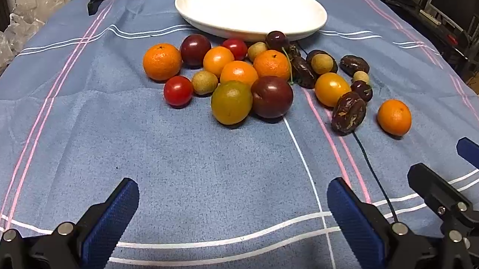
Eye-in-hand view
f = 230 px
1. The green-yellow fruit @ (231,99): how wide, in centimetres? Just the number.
3.7
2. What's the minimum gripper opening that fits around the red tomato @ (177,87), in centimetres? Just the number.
2.9
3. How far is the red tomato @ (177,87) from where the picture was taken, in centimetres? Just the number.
21.8
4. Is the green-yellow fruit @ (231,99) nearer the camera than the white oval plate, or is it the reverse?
green-yellow fruit
